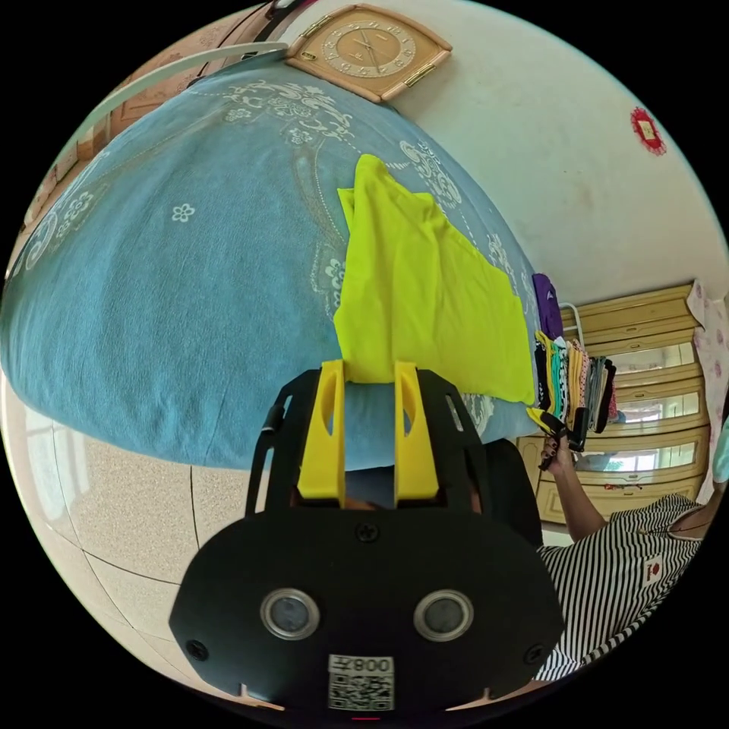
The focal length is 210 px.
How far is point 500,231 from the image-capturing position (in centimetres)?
67.7

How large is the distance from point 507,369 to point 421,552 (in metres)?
0.519

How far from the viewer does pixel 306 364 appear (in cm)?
18.1

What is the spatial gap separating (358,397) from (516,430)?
538 mm

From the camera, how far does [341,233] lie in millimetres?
217

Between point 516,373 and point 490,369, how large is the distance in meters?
0.179

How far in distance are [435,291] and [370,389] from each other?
161 millimetres

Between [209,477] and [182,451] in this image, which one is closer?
[182,451]

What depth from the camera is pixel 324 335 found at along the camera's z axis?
194 millimetres

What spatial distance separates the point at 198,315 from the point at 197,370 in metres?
0.042

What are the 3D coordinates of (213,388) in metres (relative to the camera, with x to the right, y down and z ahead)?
(-0.115, 0.013, 0.135)

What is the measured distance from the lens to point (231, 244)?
5.74 inches

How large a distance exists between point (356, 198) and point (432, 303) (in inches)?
6.57

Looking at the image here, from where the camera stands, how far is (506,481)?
372 millimetres

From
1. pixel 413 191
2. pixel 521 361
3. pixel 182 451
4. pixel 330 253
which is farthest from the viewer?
pixel 521 361

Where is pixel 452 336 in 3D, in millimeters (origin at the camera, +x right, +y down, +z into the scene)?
(132, -55, 314)

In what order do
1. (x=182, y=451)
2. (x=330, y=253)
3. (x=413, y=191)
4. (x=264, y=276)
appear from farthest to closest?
(x=413, y=191)
(x=330, y=253)
(x=264, y=276)
(x=182, y=451)

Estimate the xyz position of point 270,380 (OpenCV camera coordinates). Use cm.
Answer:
(-7.8, 0.7, 16.2)

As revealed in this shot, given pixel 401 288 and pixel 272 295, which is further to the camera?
pixel 401 288

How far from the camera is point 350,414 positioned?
0.202 metres

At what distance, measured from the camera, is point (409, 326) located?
0.241 metres

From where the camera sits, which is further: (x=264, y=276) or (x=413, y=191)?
(x=413, y=191)

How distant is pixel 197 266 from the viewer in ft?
0.423
